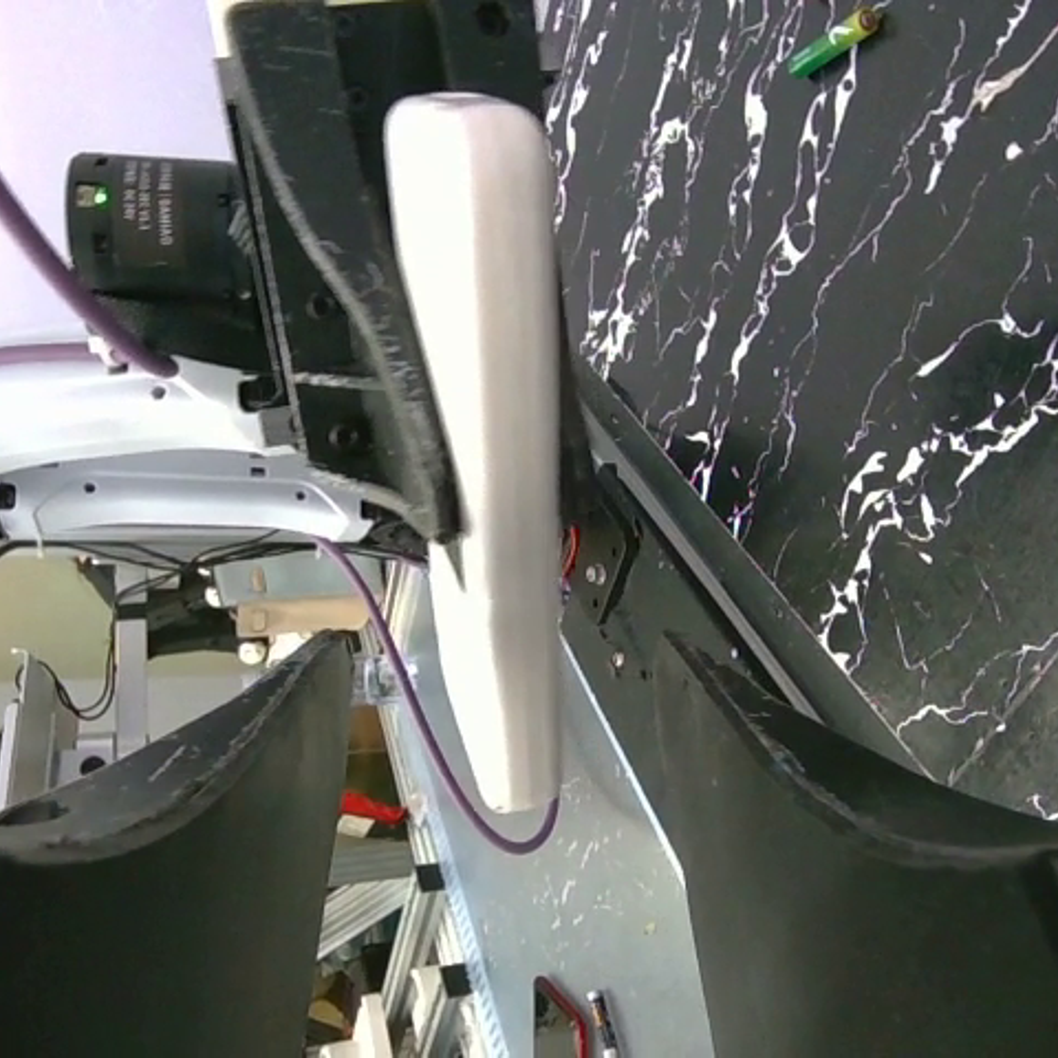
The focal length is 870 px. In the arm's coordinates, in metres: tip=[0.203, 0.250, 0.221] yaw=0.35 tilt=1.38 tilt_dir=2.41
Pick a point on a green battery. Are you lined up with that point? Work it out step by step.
Green battery: at (834, 38)
Going straight down, the gripper lands at: (507, 650)
Error right in the picture ≈ -0.098 m (measured in the arm's xy plane; from this camera angle, the point appears right of the landing spot)
Error up in the picture ≈ 0.258 m
Picture right, in the arm's axes = (cos(yaw), sin(yaw)) = (cos(0.35), sin(0.35)) = (0.939, 0.343)
Picture up, in the arm's axes = (-sin(yaw), cos(yaw)) = (-0.343, 0.939)
Move = error right × picture right + error up × picture up = -0.098 × (0.939, 0.343) + 0.258 × (-0.343, 0.939) = (-0.181, 0.209) m
Goal = tip + move = (0.203, 0.250) + (-0.181, 0.209) = (0.022, 0.459) m
Length of the move = √((-0.181)² + 0.209²) = 0.276 m
Lined up (within 0.02 m)? 0.276 ≥ 0.02, so no
